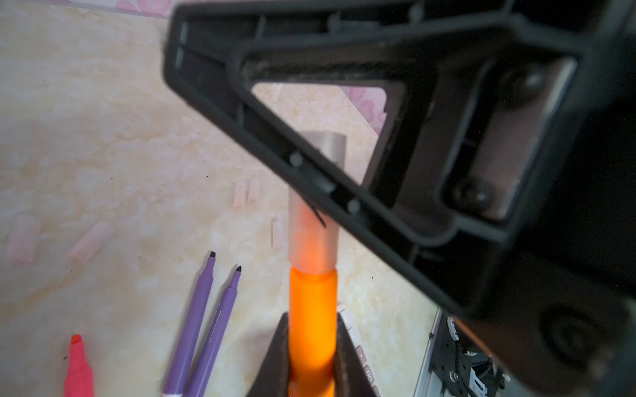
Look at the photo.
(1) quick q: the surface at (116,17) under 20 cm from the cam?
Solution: no
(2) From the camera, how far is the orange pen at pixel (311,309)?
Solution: 6.5 cm
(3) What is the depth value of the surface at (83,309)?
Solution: 18.8 cm
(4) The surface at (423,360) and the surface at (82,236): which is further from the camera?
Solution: the surface at (423,360)
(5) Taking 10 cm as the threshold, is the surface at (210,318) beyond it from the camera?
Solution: yes
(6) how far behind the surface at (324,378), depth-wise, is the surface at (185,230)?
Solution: 19.6 cm
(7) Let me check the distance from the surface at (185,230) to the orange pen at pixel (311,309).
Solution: 24.1 cm
